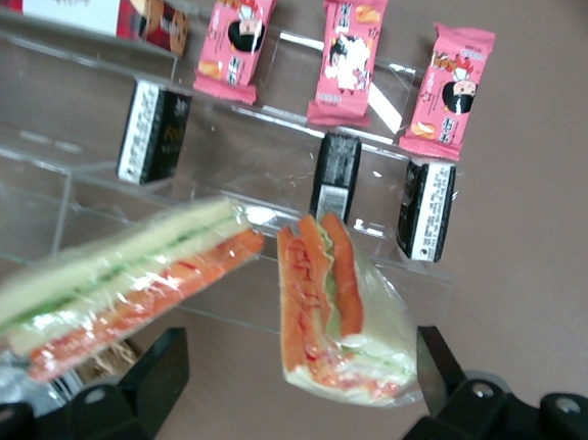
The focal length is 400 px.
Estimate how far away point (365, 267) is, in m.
0.231
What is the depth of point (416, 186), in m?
0.291
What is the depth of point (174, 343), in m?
0.128
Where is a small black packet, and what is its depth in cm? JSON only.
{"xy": [156, 120], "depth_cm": 28.2}
